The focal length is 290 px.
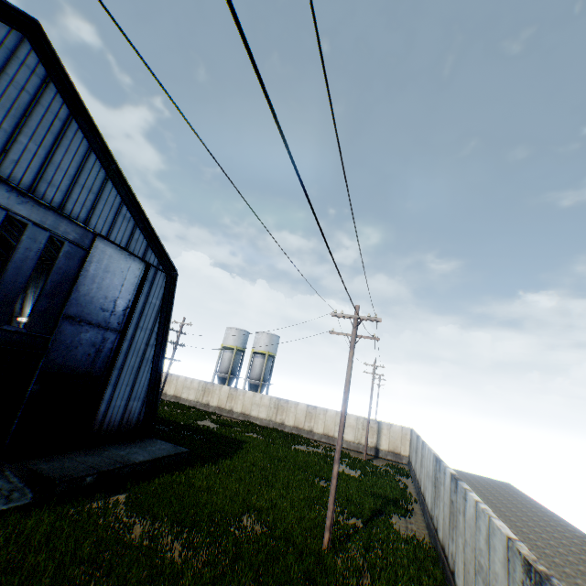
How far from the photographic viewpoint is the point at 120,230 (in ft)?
54.0

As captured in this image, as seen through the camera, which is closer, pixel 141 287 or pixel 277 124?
pixel 277 124

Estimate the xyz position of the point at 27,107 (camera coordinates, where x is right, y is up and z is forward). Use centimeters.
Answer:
(-1091, 763, 1206)

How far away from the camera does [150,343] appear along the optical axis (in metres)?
19.2

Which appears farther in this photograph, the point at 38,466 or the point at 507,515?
the point at 507,515

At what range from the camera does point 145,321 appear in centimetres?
1866

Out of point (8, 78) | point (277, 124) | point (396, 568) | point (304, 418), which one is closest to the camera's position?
point (277, 124)

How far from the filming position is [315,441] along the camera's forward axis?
33125mm

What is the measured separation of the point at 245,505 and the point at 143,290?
1314 cm

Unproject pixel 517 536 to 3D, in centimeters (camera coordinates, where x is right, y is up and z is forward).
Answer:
(1319, -1426, 1719)

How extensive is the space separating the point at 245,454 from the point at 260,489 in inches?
250

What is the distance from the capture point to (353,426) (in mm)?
33750

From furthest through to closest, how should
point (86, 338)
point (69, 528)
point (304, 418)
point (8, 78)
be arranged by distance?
point (304, 418) → point (86, 338) → point (8, 78) → point (69, 528)

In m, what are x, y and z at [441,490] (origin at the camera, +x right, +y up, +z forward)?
(6.47, -8.59, 12.75)

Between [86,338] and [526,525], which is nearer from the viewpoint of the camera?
[86,338]

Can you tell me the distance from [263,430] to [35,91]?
30.9 meters

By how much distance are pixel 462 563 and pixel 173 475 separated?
41.0 feet

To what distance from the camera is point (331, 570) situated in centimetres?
981

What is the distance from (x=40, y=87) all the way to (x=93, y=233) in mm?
6251

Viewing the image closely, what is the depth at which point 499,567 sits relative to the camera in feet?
20.3

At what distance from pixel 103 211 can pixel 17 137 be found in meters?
4.27

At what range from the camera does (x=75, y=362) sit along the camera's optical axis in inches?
581

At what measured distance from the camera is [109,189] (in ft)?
51.4
